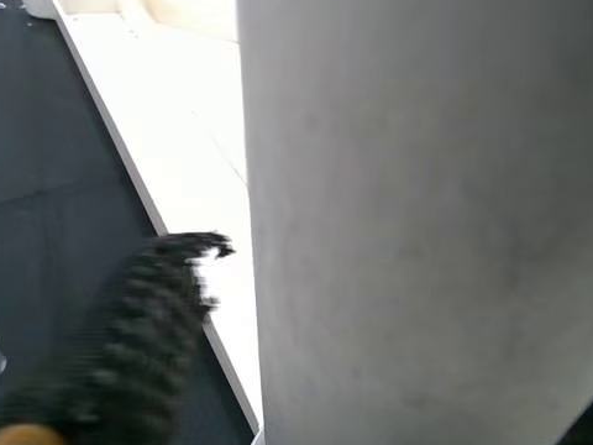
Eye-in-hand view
Prompt: How far does the camera sit from the point at (157, 145) in cm? Number only.
Response: 25.1

Prompt: I'm trying to figure out how much farther back the point at (214, 167) is than the point at (552, 234). Any idea in cm? Number only.
Response: 19.4

Prompt: From the camera, how far is the point at (386, 119) in cm? Number only.
Response: 4.3

